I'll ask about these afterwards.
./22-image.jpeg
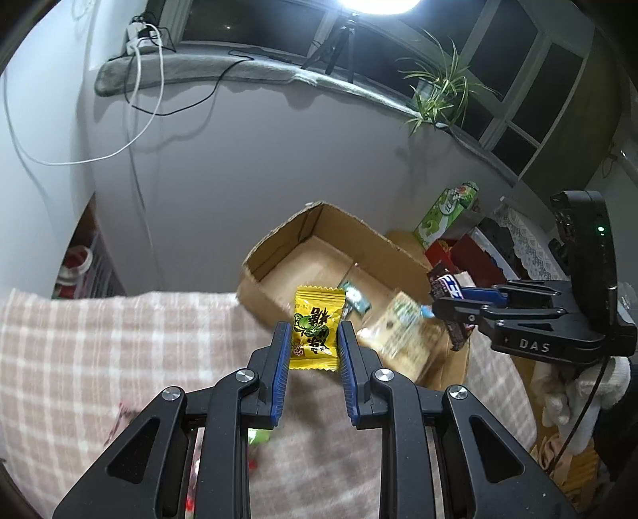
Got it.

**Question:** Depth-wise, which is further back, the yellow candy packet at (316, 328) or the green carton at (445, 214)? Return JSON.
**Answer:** {"answer": "green carton"}

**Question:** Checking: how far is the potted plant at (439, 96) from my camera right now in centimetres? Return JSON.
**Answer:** {"answer_cm": 44.1}

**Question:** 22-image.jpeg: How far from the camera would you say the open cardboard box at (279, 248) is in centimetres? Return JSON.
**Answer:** {"answer_cm": 28.9}

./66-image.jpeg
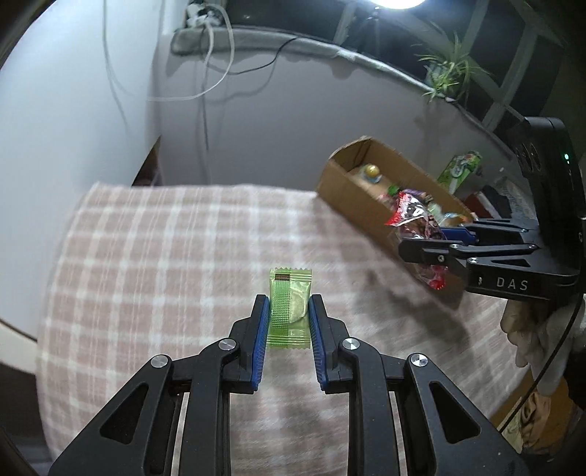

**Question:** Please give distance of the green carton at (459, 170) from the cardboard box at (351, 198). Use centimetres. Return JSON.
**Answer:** {"answer_cm": 81.6}

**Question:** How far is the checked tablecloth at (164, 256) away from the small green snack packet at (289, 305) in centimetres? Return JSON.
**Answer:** {"answer_cm": 15.9}

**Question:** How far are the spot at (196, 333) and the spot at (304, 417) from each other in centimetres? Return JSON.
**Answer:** {"answer_cm": 12.1}

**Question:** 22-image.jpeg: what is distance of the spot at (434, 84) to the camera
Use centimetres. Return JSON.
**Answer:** {"answer_cm": 49.1}

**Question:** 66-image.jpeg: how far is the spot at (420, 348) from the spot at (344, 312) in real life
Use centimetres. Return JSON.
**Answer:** {"answer_cm": 10.9}

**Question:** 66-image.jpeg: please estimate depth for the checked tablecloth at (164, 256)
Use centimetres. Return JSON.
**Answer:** {"answer_cm": 21.0}

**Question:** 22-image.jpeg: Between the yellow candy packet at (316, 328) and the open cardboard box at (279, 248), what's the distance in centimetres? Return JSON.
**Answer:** {"answer_cm": 18.4}

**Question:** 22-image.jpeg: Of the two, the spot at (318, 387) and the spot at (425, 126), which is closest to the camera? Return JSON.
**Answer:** {"answer": "spot at (318, 387)"}

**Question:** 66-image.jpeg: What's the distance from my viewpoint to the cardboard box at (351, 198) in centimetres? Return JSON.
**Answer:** {"answer_cm": 27.2}

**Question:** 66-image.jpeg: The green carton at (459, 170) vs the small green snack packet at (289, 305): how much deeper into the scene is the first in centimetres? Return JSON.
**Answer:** {"answer_cm": 59.1}

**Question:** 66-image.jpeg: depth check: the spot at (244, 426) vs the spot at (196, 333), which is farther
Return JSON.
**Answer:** {"answer": "spot at (196, 333)"}

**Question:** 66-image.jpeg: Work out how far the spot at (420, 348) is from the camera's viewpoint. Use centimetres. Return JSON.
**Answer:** {"answer_cm": 21.0}

